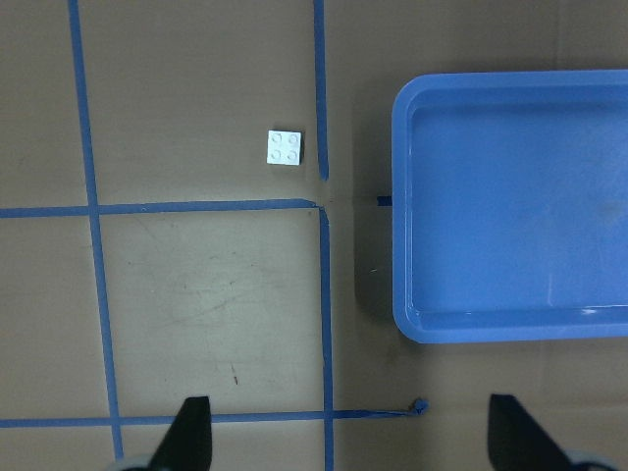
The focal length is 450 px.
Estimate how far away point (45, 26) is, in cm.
44.9
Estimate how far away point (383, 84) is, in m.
0.46
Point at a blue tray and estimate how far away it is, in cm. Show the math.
Pixel: (511, 161)
Edge pixels: (510, 73), (510, 340)
Apparent span = 340 - 73 = 267 px
True span ~ 26.3 cm
Depth = focal length * true span / apparent span = 450 * 26.3 / 267 = 44.3 cm
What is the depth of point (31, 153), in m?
0.47
